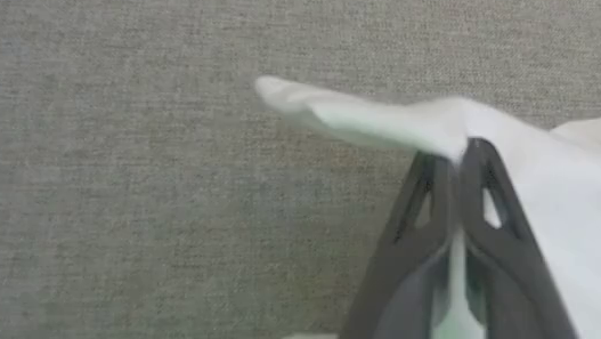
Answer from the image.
Of the point at (567,158) and the point at (382,185), nearest the camera position is the point at (567,158).
Between the point at (246,266) and the point at (271,152), the distance is 3 centimeters.
The picture puts the point at (130,150) at a depth of 16 centimeters.
The camera sees the point at (246,266) at a depth of 15 centimeters.
